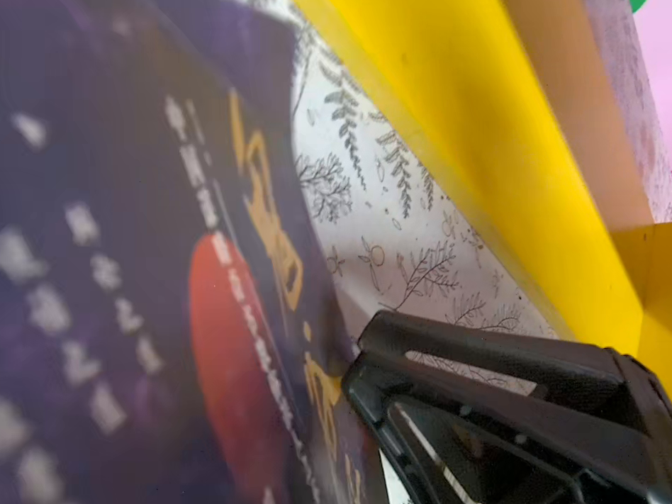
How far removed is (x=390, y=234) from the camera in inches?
8.26

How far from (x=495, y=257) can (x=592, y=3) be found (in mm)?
256

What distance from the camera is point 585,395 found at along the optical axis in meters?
0.138

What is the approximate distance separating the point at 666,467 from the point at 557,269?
0.726 feet

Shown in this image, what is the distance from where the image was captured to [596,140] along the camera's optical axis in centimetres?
37.7

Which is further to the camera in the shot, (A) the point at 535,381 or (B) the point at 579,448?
(A) the point at 535,381

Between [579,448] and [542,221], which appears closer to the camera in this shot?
[579,448]

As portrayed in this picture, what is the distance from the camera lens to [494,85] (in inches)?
10.18

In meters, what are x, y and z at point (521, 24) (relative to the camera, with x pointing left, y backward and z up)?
(-0.105, -0.286, 0.117)

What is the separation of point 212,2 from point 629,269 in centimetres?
42.8

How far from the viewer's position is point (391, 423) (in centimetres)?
12.8

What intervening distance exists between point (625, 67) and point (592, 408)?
1.462 ft

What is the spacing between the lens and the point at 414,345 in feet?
0.462

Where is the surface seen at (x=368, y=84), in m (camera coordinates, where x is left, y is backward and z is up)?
(-0.013, -0.201, 0.060)

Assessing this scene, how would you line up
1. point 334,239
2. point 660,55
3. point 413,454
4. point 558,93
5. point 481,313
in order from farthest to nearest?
point 660,55
point 558,93
point 481,313
point 334,239
point 413,454

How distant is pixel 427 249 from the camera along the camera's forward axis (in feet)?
0.749

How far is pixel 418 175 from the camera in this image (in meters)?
0.227

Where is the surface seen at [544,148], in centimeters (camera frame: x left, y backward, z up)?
(-13.0, -30.1, 5.8)

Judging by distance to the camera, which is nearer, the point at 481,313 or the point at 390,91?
the point at 390,91

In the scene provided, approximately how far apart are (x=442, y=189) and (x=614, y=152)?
0.841 ft

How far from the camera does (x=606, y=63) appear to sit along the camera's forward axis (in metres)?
0.425

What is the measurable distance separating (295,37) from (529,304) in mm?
214

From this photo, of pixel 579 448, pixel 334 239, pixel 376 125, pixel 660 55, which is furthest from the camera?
pixel 660 55
